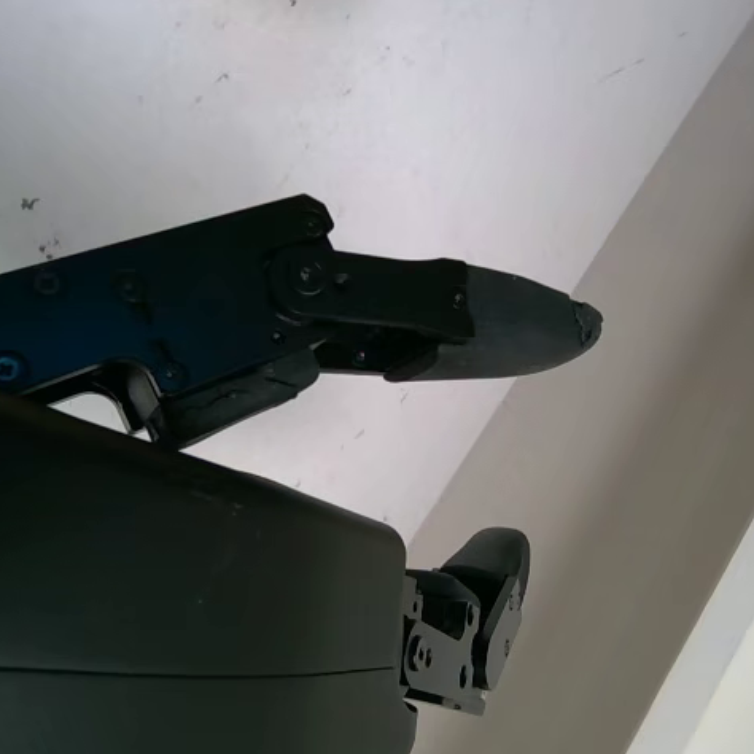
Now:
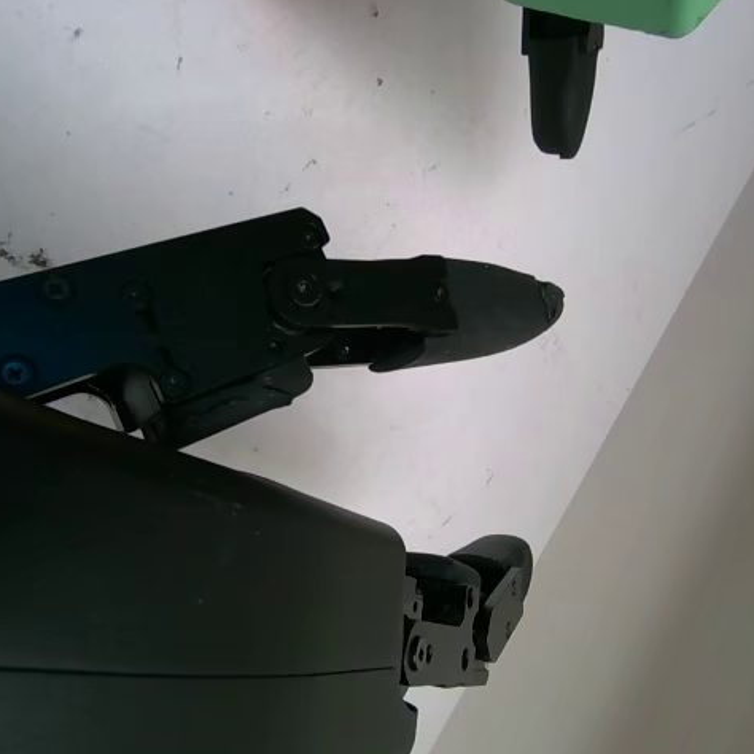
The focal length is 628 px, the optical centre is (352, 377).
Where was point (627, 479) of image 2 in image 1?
[541, 410]
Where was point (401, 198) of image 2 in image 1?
[315, 119]
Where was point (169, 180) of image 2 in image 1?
[78, 82]
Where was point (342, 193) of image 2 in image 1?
[255, 109]
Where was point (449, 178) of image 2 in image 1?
[364, 104]
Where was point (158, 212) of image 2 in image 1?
[68, 112]
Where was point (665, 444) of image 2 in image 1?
[578, 379]
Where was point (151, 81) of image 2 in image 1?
out of view
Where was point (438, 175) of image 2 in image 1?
[353, 100]
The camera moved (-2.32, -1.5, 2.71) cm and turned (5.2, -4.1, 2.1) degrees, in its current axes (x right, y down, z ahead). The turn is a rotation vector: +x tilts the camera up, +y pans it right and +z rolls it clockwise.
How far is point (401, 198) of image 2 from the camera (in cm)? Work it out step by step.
In image 1: (315, 119)
Lens distortion: small
Without the rotation = (315, 119) rotated by (-5.2, 4.1, -2.1) degrees = (352, 185)
Disparity in x = 352 − 401 = -49 px
Pixels from centre = 352 − 352 = 0 px
Depth = (focal length × move right − pixels from centre × move ahead) / disparity = (628 × (-2.32) − 0 × 2.71) / (-49) = (-1456.96 − 0) / (-49) = -1456.96 / (-49) = 29.7 cm
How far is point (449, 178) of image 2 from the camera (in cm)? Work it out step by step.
In image 1: (364, 104)
Lens distortion: small
Without the rotation = (364, 104) rotated by (-5.2, 4.1, -2.1) degrees = (399, 168)
Disparity in x = 399 − 449 = -50 px
Pixels from centre = 399 − 352 = 47 px
Depth = (focal length × move right − pixels from centre × move ahead) / disparity = (628 × (-2.32) − 47 × 2.71) / (-50) = (-1456.96 − 127.37) / (-50) = -1584.33 / (-50) = 31.7 cm
